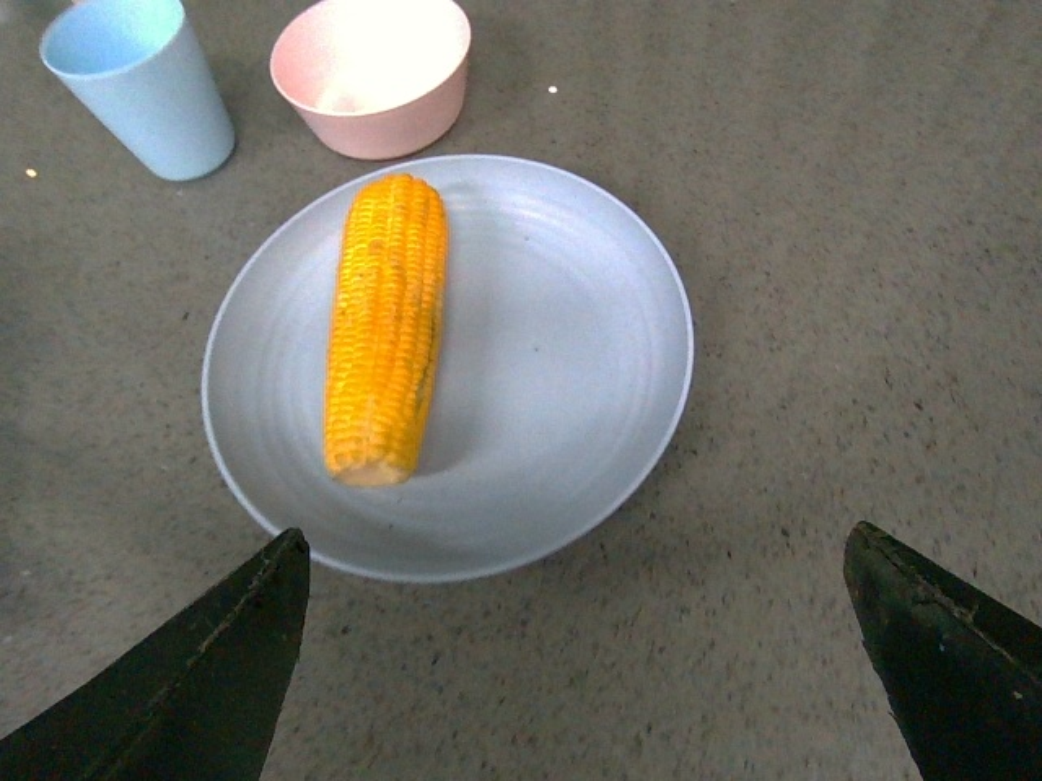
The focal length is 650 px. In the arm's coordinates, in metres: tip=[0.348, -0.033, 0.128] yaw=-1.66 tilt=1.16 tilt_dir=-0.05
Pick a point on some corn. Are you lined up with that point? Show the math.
Corn: at (385, 332)
Going straight down, the gripper lands at: (581, 733)
Error right in the image ≈ -0.076 m
Error up in the image ≈ 0.143 m
Image right, in the arm's axes = (cos(yaw), sin(yaw)) = (cos(-1.66), sin(-1.66)) = (-0.089, -0.996)
Image up, in the arm's axes = (-sin(yaw), cos(yaw)) = (0.996, -0.089)
Move = error right × image right + error up × image up = -0.076 × (-0.089, -0.996) + 0.143 × (0.996, -0.089) = (0.149, 0.063) m
New position = tip + move = (0.348, -0.033) + (0.149, 0.063) = (0.497, 0.030) m
Length of the move = √(0.149² + 0.063²) = 0.162 m
Lined up (within 0.02 m)? 0.162 ≥ 0.02, so no
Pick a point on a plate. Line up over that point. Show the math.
Plate: at (565, 366)
Going straight down, the gripper lands at: (581, 733)
Error right in the image ≈ 0.000 m
Error up in the image ≈ 0.153 m
Image right, in the arm's axes = (cos(yaw), sin(yaw)) = (cos(-1.66), sin(-1.66)) = (-0.089, -0.996)
Image up, in the arm's axes = (-sin(yaw), cos(yaw)) = (0.996, -0.089)
Move = error right × image right + error up × image up = 0.000 × (-0.089, -0.996) + 0.153 × (0.996, -0.089) = (0.152, -0.014) m
New position = tip + move = (0.348, -0.033) + (0.152, -0.014) = (0.500, -0.047) m
Length of the move = √(0.152² + (-0.014)²) = 0.153 m
Lined up to begin with (within 0.02 m)? 0.153 ≥ 0.02, so no
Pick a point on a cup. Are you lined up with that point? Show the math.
Cup: at (157, 82)
Going straight down, the gripper lands at: (581, 733)
Error right in the image ≈ -0.208 m
Error up in the image ≈ 0.292 m
Image right, in the arm's axes = (cos(yaw), sin(yaw)) = (cos(-1.66), sin(-1.66)) = (-0.089, -0.996)
Image up, in the arm's axes = (-sin(yaw), cos(yaw)) = (0.996, -0.089)
Move = error right × image right + error up × image up = -0.208 × (-0.089, -0.996) + 0.292 × (0.996, -0.089) = (0.309, 0.181) m
New position = tip + move = (0.348, -0.033) + (0.309, 0.181) = (0.657, 0.148) m
Length of the move = √(0.309² + 0.181²) = 0.358 m
Lined up (within 0.02 m)? 0.358 ≥ 0.02, so no
